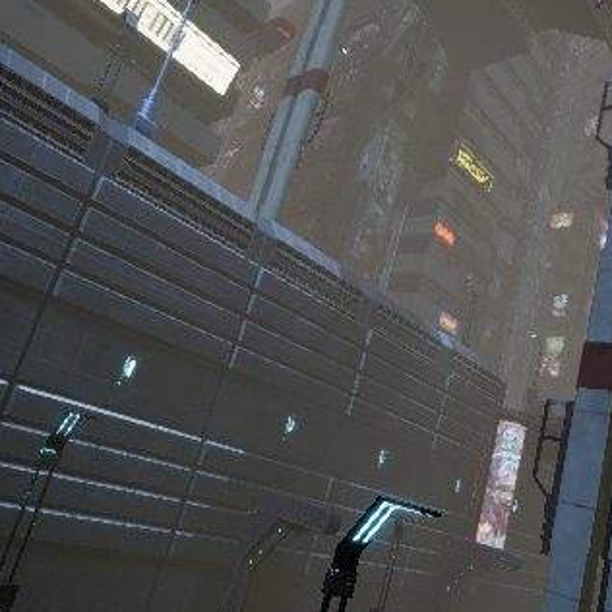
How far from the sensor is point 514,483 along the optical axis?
32773 millimetres

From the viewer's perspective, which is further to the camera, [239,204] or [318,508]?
[239,204]

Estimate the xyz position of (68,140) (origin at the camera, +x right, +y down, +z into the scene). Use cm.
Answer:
(-639, -447, 1737)

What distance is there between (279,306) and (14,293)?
8598 mm

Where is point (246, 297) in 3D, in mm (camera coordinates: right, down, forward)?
(-1900, -261, 20717)

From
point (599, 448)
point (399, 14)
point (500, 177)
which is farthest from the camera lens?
point (500, 177)

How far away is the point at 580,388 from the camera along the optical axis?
1350 centimetres

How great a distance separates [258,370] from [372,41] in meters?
32.2

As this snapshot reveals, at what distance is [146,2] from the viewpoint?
3053 cm

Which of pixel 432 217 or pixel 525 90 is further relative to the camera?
pixel 525 90

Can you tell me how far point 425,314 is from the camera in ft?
142

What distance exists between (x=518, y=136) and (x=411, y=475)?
35.9 m

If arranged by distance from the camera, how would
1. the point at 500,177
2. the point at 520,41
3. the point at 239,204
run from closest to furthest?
the point at 239,204 < the point at 520,41 < the point at 500,177

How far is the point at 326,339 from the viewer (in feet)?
76.1

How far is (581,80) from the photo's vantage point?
2668 inches

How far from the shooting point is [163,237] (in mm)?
18672

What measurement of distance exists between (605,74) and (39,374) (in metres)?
75.6

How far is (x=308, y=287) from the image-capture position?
77.1 ft

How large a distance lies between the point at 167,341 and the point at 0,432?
5038 mm

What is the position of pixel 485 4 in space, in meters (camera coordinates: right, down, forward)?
(12.10, -20.10, 41.47)

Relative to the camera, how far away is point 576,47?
66930 mm

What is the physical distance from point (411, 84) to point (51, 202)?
3404cm

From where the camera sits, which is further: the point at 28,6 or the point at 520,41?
the point at 520,41
